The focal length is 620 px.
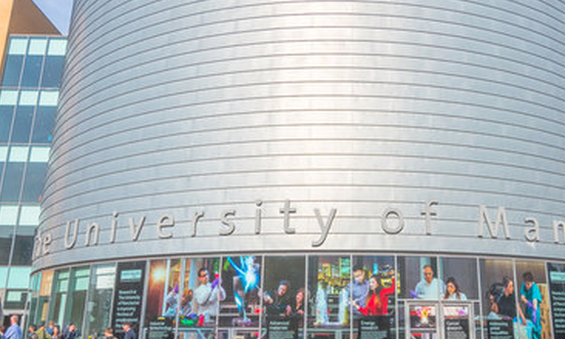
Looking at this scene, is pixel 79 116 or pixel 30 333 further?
pixel 79 116

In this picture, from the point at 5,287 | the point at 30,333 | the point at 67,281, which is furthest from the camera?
the point at 5,287

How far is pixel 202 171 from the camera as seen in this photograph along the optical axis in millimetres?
26971

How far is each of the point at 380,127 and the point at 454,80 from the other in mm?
4259

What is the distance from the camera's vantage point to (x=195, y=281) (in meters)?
26.3

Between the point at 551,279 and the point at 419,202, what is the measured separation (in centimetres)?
697

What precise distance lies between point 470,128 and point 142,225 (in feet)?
49.2

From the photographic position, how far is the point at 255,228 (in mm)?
25553

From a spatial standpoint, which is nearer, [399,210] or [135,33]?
[399,210]

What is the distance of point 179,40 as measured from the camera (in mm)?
29188

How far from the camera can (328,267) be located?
24.9 meters

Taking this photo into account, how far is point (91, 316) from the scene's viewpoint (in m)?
28.8

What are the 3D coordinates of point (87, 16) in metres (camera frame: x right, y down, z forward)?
(-11.07, -8.78, 35.41)

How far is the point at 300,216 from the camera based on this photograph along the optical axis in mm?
25203

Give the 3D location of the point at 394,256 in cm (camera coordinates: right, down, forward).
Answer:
(454, 349, 2498)

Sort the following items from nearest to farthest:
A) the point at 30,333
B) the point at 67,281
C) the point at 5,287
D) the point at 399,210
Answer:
the point at 30,333
the point at 399,210
the point at 67,281
the point at 5,287

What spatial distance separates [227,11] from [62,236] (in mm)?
13688

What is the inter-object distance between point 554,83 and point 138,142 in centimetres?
2014

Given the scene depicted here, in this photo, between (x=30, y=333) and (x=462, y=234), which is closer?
(x=30, y=333)

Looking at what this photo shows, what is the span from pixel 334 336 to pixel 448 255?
570cm

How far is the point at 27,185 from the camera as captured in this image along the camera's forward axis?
136 ft

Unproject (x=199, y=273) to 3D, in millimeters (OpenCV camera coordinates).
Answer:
(-3360, 4254, 26277)

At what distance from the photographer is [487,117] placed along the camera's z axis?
2694 cm
